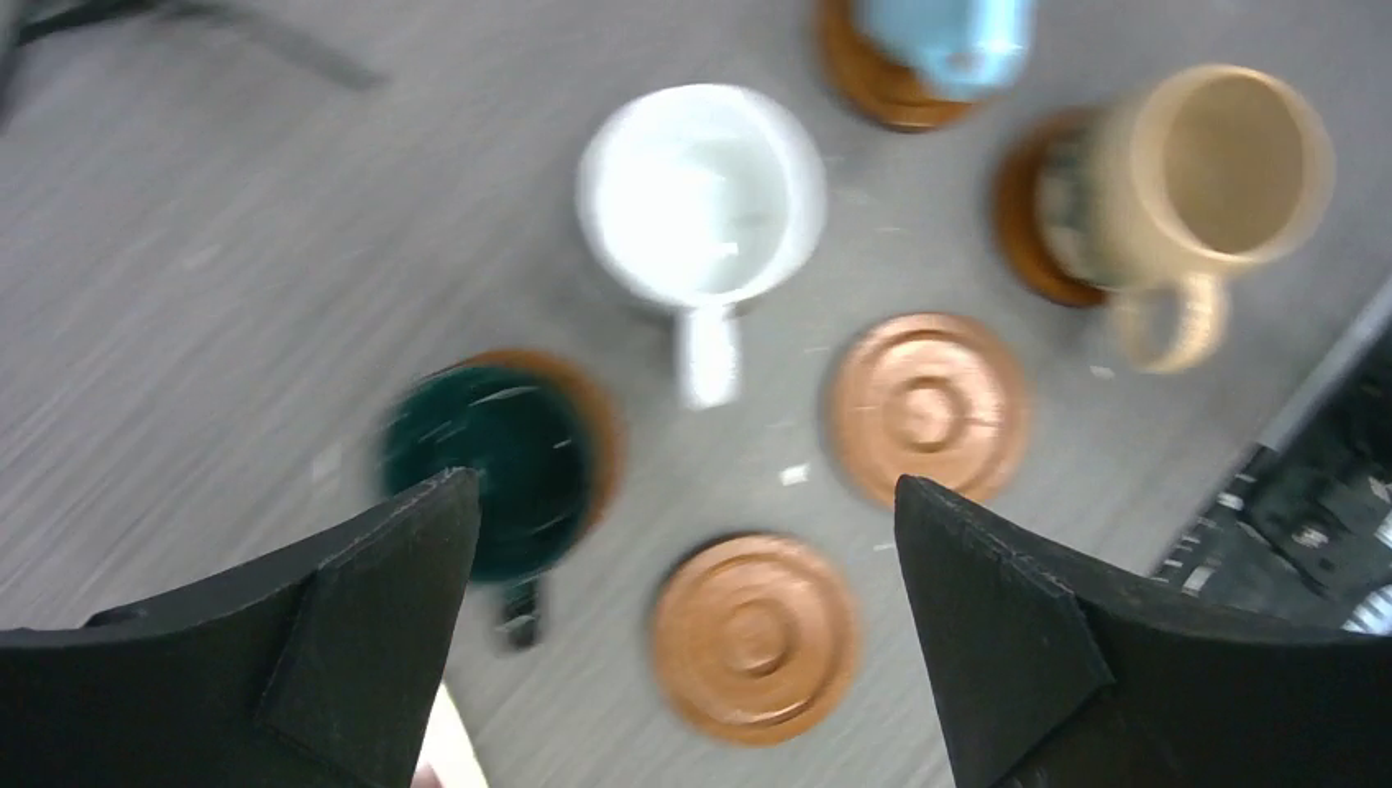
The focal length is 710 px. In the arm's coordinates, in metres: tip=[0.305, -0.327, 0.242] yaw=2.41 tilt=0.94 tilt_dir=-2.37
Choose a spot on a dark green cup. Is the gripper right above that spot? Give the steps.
Dark green cup: pixel (485, 419)
Spot straight below the gripper: (650, 459)
Gap right in the image ≈ -0.076 m
Gap up in the image ≈ 0.019 m
Image right, in the arm's axes = (cos(yaw), sin(yaw)) = (cos(2.41), sin(2.41)) = (-0.744, 0.668)
Image up, in the arm's axes = (-sin(yaw), cos(yaw)) = (-0.668, -0.744)
Move = gap right × image right + gap up × image up = -0.076 × (-0.744, 0.668) + 0.019 × (-0.668, -0.744) = (0.044, -0.065) m
Target = tip + move = (0.305, -0.327) + (0.044, -0.065) = (0.349, -0.392) m
Distance to move = √(0.044² + (-0.065)²) = 0.078 m
Lined up (within 0.02 m)? 0.078 ≥ 0.02, so no
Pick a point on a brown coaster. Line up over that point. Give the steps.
Brown coaster: pixel (755, 632)
Spot straight below the gripper: (650, 459)
Gap right in the image ≈ 0.055 m
Gap up in the image ≈ -0.090 m
Image right, in the arm's axes = (cos(yaw), sin(yaw)) = (cos(2.41), sin(2.41)) = (-0.744, 0.668)
Image up, in the arm's axes = (-sin(yaw), cos(yaw)) = (-0.668, -0.744)
Move = gap right × image right + gap up × image up = 0.055 × (-0.744, 0.668) + (-0.090) × (-0.668, -0.744) = (0.019, 0.104) m
Target = tip + move = (0.305, -0.327) + (0.019, 0.104) = (0.324, -0.223) m
Distance to move = √(0.019² + 0.104²) = 0.106 m
Lined up before moving (within 0.02 m)? 0.106 ≥ 0.02, so no
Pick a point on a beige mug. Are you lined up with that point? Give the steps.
Beige mug: pixel (1195, 229)
Spot straight below the gripper: (650, 459)
Gap right in the image ≈ 0.256 m
Gap up in the image ≈ 0.112 m
Image right, in the arm's axes = (cos(yaw), sin(yaw)) = (cos(2.41), sin(2.41)) = (-0.744, 0.668)
Image up, in the arm's axes = (-sin(yaw), cos(yaw)) = (-0.668, -0.744)
Move = gap right × image right + gap up × image up = 0.256 × (-0.744, 0.668) + 0.112 × (-0.668, -0.744) = (-0.265, 0.088) m
Target = tip + move = (0.305, -0.327) + (-0.265, 0.088) = (0.040, -0.239) m
Distance to move = √((-0.265)² + 0.088²) = 0.279 m
Lined up (within 0.02 m)? 0.279 ≥ 0.02, so no
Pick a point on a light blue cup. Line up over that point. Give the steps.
Light blue cup: pixel (959, 40)
Spot straight below the gripper: (650, 459)
Gap right in the image ≈ 0.127 m
Gap up in the image ≈ 0.182 m
Image right, in the arm's axes = (cos(yaw), sin(yaw)) = (cos(2.41), sin(2.41)) = (-0.744, 0.668)
Image up, in the arm's axes = (-sin(yaw), cos(yaw)) = (-0.668, -0.744)
Move = gap right × image right + gap up × image up = 0.127 × (-0.744, 0.668) + 0.182 × (-0.668, -0.744) = (-0.216, -0.051) m
Target = tip + move = (0.305, -0.327) + (-0.216, -0.051) = (0.089, -0.378) m
Distance to move = √((-0.216)² + (-0.051)²) = 0.222 m
Lined up before moving (within 0.02 m)? 0.222 ≥ 0.02, so no
